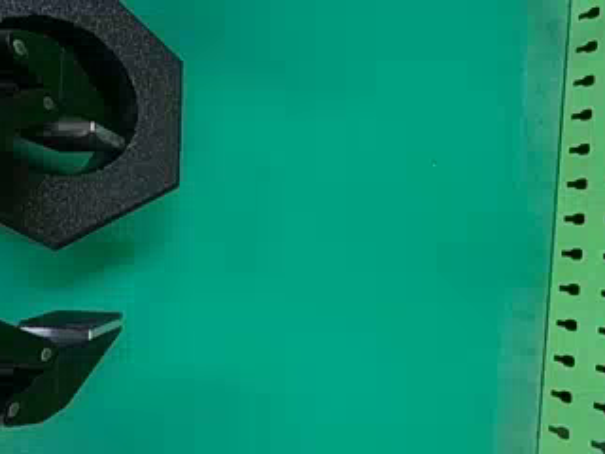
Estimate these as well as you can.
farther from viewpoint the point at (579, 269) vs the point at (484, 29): the point at (579, 269)
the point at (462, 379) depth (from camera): 18.2 inches
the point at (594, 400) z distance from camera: 21.6 inches
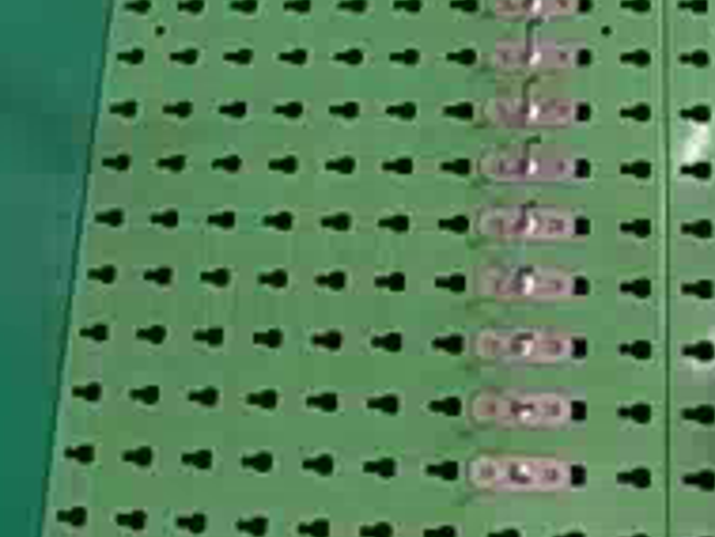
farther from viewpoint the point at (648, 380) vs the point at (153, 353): the point at (153, 353)
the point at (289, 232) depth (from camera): 27.8 inches
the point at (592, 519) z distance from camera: 24.0 inches
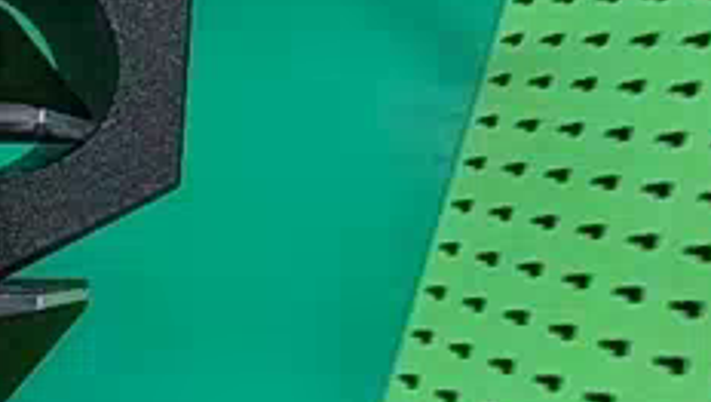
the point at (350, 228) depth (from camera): 26.0 inches
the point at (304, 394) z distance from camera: 25.6 inches
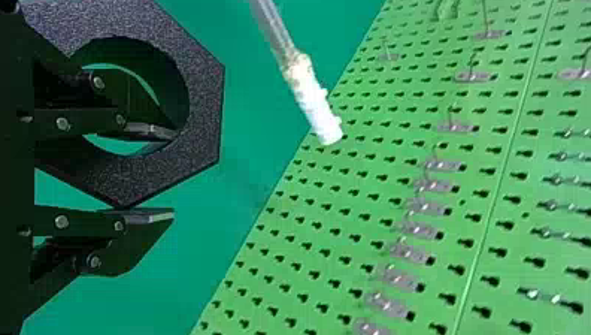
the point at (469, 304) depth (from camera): 19.0 inches
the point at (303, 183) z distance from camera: 32.9 inches
